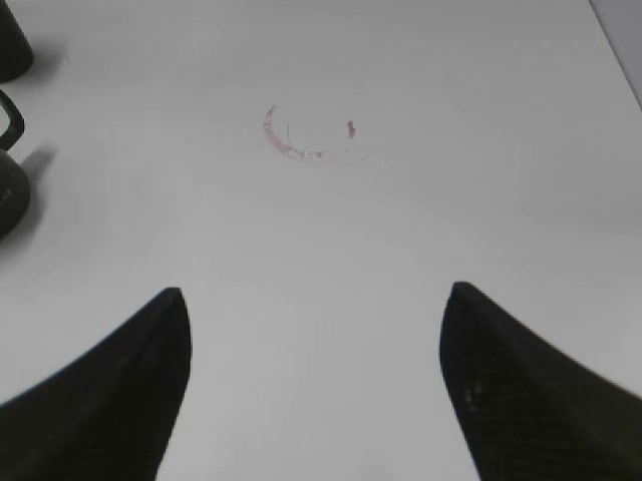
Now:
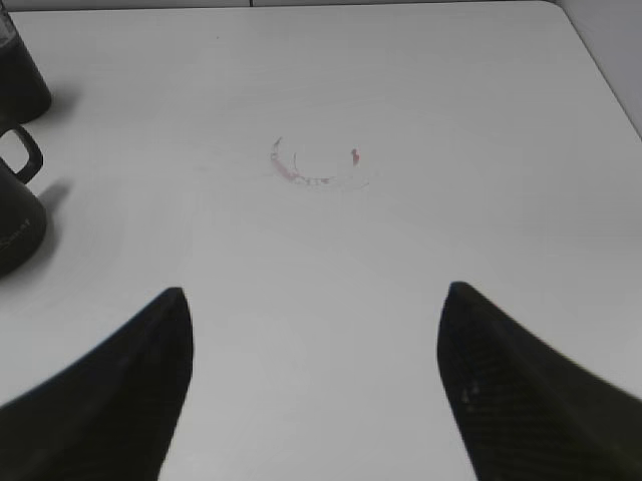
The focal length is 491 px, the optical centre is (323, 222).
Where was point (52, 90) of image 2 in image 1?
[34, 47]
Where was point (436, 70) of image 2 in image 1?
[440, 37]
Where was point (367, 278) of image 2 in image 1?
[360, 259]
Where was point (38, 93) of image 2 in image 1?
[19, 51]
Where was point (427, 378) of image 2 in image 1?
[417, 363]
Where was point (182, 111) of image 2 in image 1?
[170, 75]
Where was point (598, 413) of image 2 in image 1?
on the gripper
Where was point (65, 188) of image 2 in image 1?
[49, 155]
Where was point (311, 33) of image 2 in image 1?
out of view
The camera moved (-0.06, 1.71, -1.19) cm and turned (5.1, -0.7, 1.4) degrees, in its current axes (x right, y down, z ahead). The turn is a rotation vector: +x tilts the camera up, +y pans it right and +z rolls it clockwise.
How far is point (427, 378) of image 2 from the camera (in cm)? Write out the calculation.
Same point in image 1: (417, 363)
Lens distortion: small
With the camera's turn undone = (417, 363) rotated by (-5.1, 0.7, -1.4) degrees = (430, 410)
Disparity in y = 410 - 378 = 32 px
Pixels from centre = 410 - 222 = 188 px
Depth = (focal length * move down - pixels from centre * move ahead) / disparity = (491 * 1.71 - 188 * (-1.19)) / 32 = (839.61 - (-223.72)) / 32 = 1063.33 / 32 = 33.2 cm
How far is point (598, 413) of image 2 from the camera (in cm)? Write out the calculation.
Same point in image 1: it moves with the camera, so can't triangulate
Depth ~ 6.9 cm
